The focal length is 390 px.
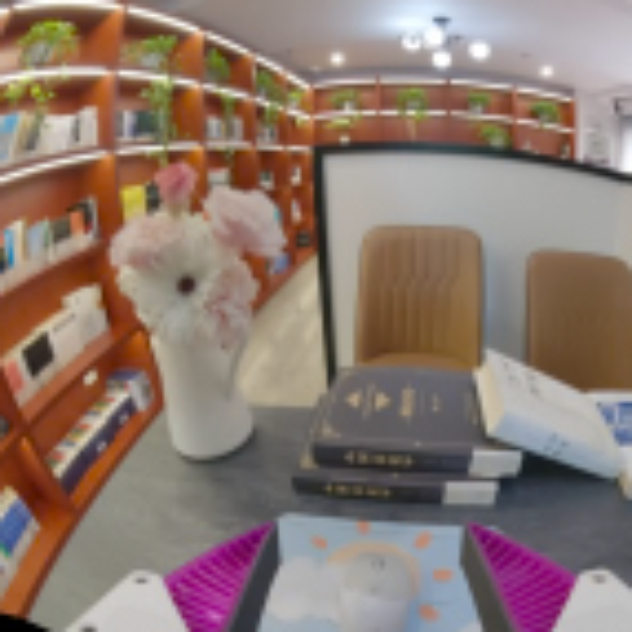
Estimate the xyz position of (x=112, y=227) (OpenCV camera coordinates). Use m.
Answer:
(-0.935, -0.436, 1.564)

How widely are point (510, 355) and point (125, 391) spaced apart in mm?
1790

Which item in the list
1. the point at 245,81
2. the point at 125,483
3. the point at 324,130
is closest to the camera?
the point at 125,483

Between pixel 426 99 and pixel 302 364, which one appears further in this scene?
pixel 426 99

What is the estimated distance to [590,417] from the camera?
0.41m

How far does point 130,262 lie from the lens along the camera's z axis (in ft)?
1.14

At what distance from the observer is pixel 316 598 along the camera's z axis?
0.29 metres

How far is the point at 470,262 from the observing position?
1174 millimetres

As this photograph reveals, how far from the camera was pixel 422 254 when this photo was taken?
1215 mm

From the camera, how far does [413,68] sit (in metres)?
3.69

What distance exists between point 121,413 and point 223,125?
2.05m

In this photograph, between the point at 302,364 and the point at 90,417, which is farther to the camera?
the point at 302,364

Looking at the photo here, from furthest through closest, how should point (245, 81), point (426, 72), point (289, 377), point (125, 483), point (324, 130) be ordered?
point (324, 130), point (426, 72), point (245, 81), point (289, 377), point (125, 483)

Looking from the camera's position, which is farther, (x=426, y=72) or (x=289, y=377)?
(x=426, y=72)

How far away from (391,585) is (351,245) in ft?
4.08

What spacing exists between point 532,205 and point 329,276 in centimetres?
80.0

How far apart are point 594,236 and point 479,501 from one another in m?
1.27

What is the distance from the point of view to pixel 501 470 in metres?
0.36

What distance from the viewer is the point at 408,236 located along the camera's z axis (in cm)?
121.7

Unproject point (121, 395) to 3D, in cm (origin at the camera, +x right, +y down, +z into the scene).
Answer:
(-98.8, 35.6, 174.0)

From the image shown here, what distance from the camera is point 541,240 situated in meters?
1.22

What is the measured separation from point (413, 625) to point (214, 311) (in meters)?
0.36

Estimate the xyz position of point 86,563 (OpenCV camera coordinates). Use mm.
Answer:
(-291, 273, 325)
